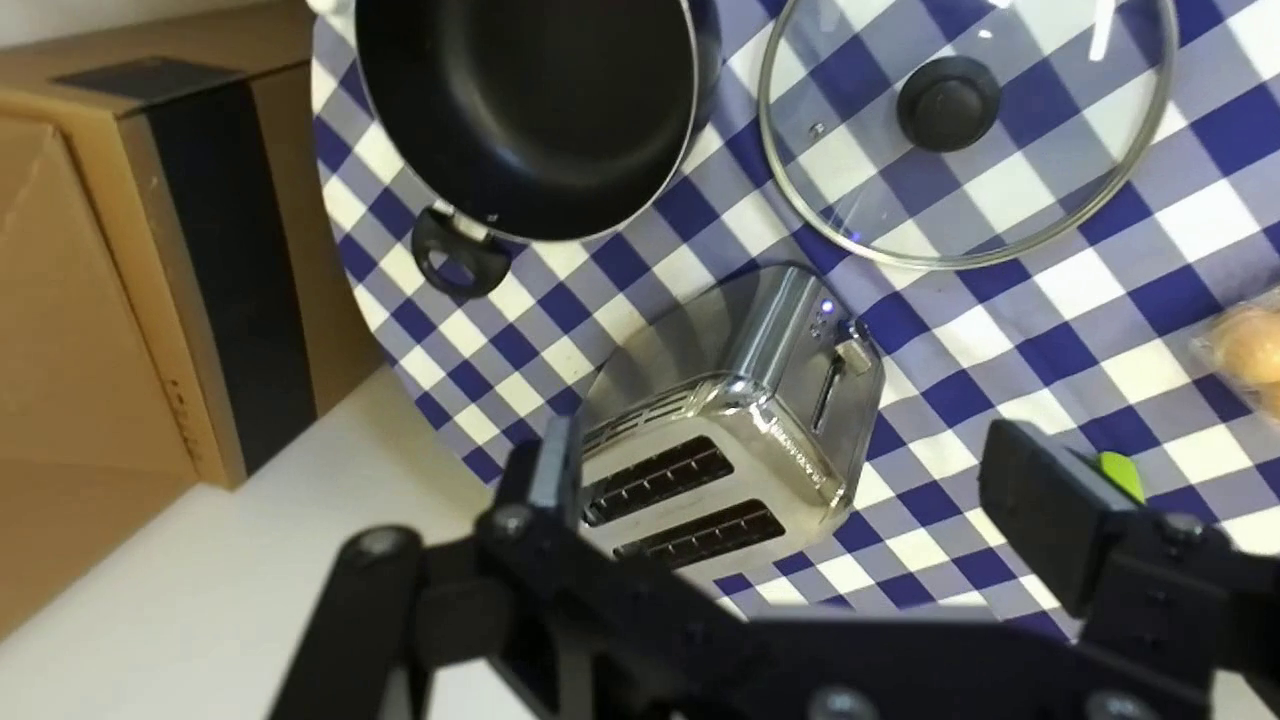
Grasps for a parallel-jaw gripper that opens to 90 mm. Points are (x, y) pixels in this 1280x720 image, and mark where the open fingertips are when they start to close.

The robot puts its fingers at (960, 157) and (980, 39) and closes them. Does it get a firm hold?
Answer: Yes

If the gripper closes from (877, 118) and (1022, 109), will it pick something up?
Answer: Yes

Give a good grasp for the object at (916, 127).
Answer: [[881, 103], [1018, 96]]

